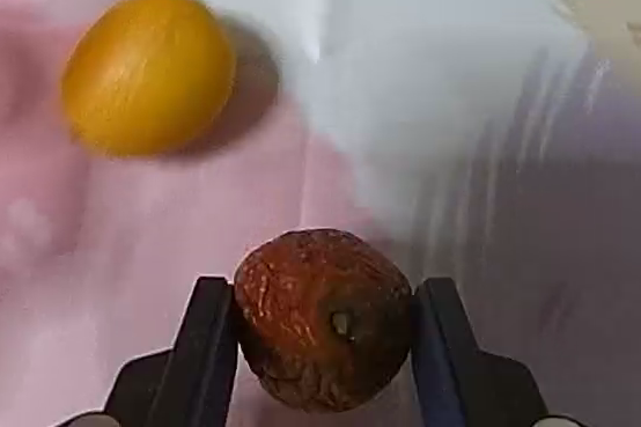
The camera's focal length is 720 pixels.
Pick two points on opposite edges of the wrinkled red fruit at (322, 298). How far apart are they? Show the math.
Actual span: about 3.1 cm
Edges: (319, 229), (328, 413)
Apparent span = sqrt((328 - 319)^2 + (413 - 229)^2) = 184 px
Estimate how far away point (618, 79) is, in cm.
18.5
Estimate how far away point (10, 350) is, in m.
0.144
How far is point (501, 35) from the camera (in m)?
0.178
